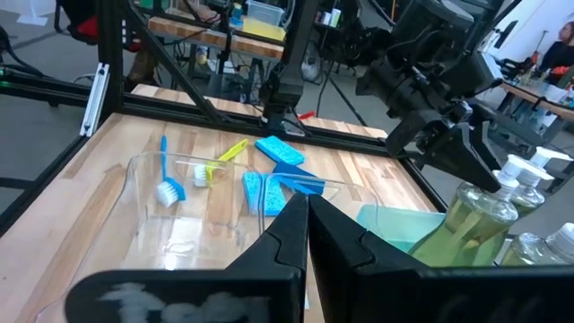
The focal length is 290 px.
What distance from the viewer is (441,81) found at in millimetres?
334

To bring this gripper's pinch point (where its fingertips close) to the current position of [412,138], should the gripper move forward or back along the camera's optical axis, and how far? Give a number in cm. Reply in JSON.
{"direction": "forward", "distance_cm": 18.5}

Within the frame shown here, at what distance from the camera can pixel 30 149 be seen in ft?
5.69

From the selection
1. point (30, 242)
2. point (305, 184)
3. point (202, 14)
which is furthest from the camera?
point (202, 14)

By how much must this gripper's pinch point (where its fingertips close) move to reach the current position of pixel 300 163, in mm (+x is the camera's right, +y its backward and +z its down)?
(18, -550, -13)

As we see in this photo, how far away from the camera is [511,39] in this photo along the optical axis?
4.12m

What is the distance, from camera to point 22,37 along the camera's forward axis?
2908mm

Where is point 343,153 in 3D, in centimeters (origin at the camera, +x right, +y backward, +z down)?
(14.6, -76.6, -1.9)

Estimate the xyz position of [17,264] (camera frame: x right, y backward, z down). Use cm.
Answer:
(-30.4, -32.5, 11.6)

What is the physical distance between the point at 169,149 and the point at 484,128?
53.0 cm

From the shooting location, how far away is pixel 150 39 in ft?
1.93

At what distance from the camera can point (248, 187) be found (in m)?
0.53

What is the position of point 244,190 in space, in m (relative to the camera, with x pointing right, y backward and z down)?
(-0.079, -0.535, 0.054)

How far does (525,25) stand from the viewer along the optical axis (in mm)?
3990

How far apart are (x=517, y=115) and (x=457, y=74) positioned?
4211mm

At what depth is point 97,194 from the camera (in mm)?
438

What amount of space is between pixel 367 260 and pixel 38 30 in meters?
4.37

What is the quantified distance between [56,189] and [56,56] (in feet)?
10.37

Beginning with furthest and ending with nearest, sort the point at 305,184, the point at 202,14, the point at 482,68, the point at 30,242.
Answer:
the point at 202,14 → the point at 305,184 → the point at 30,242 → the point at 482,68

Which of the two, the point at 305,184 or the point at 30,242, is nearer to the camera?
the point at 30,242

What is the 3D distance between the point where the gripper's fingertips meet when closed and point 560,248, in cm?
26.7

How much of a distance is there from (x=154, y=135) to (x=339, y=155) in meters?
0.44

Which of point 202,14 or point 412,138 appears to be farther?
point 202,14

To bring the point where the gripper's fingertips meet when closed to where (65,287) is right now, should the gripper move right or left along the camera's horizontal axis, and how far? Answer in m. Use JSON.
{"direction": "left", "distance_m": 0.254}

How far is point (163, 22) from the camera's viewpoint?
151.4cm

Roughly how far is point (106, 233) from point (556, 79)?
4475 millimetres

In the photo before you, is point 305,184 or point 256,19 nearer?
point 305,184
